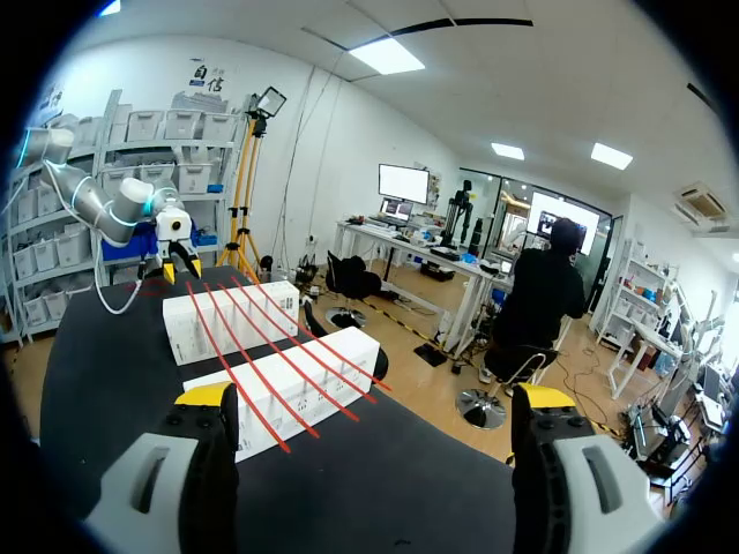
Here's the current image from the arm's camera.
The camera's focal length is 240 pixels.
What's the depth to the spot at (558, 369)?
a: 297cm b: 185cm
b
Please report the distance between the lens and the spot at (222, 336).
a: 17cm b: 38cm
b
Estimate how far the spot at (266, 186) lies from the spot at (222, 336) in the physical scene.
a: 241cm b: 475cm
a
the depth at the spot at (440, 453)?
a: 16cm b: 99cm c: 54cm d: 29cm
d
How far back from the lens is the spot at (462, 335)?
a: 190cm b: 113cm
a
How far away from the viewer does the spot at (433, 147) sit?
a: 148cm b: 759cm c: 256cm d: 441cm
d
